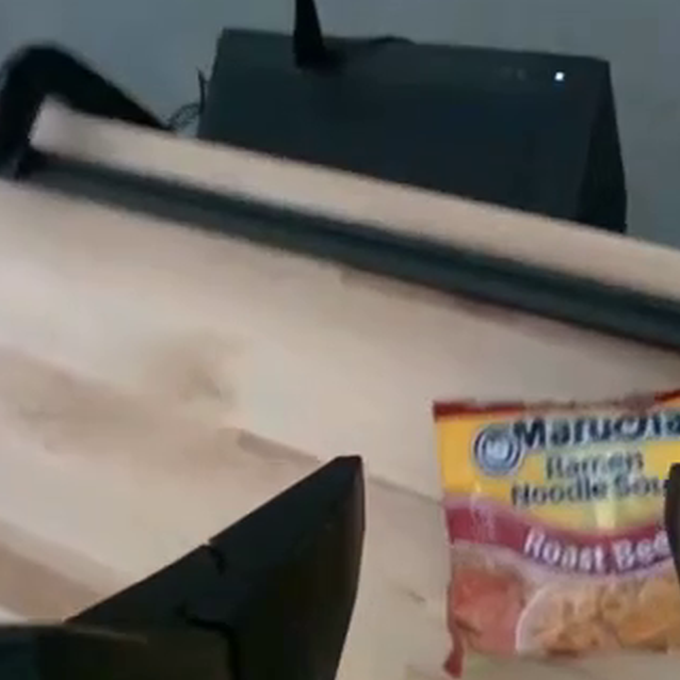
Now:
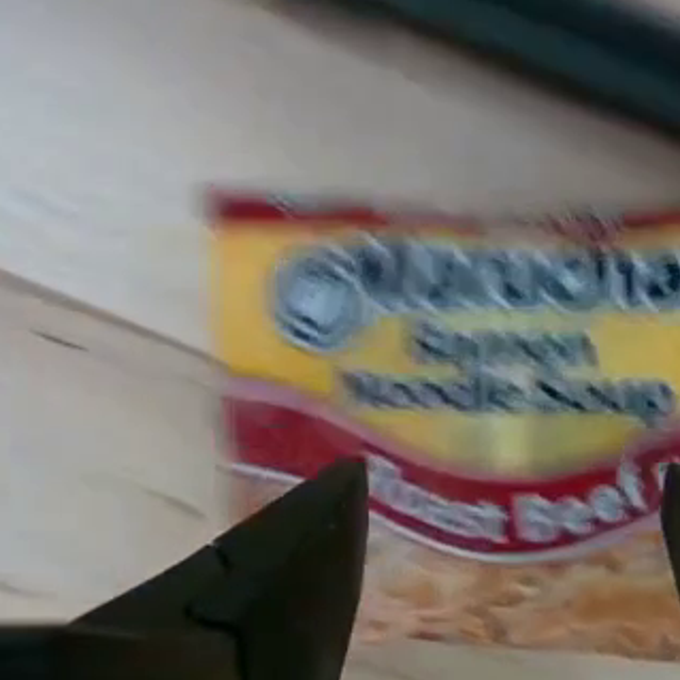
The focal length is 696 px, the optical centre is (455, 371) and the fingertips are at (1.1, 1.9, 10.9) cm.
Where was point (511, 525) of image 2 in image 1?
[609, 560]
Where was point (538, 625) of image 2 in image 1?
[634, 624]
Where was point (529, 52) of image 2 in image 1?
[595, 318]
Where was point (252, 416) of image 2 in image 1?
[462, 516]
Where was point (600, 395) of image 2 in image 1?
[651, 485]
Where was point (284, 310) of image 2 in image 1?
[478, 457]
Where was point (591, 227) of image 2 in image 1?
[638, 401]
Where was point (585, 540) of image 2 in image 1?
[651, 565]
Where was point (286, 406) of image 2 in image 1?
[481, 508]
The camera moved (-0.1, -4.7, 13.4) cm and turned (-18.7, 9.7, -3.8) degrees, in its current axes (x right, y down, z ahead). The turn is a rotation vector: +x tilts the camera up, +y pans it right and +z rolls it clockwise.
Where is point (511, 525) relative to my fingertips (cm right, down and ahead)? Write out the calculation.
Match in image 1: (609, 560)
Lens distortion: small
Corrected for the turn = (609, 560) rotated by (18.7, -9.7, 3.8) degrees = (480, 332)
Disparity in y = 332 - 525 = -193 px
Pixels from centre = 332 - 371 = -39 px
Depth = (focal length * move down - pixels from centre * move ahead) / disparity = (696 * (-4.7) - (-39) * 13.4) / (-193) = (-3271.2 - (-522.6)) / (-193) = -2748.6 / (-193) = 14.2 cm
Right of the camera = (x - centre x) * depth / focal length = (511 - 455) * 14.2 / 696 = 1.1 cm
Down from the camera = (y - centre y) * depth / focal length = (525 - 371) * 14.2 / 696 = 3.1 cm
From the fingertips = (right, down, depth) - fingertips = (1.1, 3.1, 14.2) - (1.1, 1.9, 10.9) = (0.0, 1.2, 3.3) cm
Between the fingers? no
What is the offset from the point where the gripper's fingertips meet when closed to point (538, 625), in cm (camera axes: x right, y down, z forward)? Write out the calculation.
Match in image 1: (634, 624)
Lens distortion: small
Corrected for the turn = (634, 624) rotated by (18.7, -9.7, 3.8) degrees = (496, 389)
Disparity in y = 389 - 625 = -236 px
Pixels from centre = 389 - 371 = 18 px
Depth = (focal length * move down - pixels from centre * move ahead) / disparity = (696 * (-4.7) - 18 * 13.4) / (-236) = (-3271.2 - 241.2) / (-236) = -3512.4 / (-236) = 14.9 cm
Right of the camera = (x - centre x) * depth / focal length = (538 - 455) * 14.9 / 696 = 1.8 cm
Down from the camera = (y - centre y) * depth / focal length = (625 - 371) * 14.9 / 696 = 5.4 cm
From the fingertips = (right, down, depth) - fingertips = (1.8, 5.4, 14.9) - (1.1, 1.9, 10.9) = (0.7, 3.5, 4.0) cm
Between the fingers? no
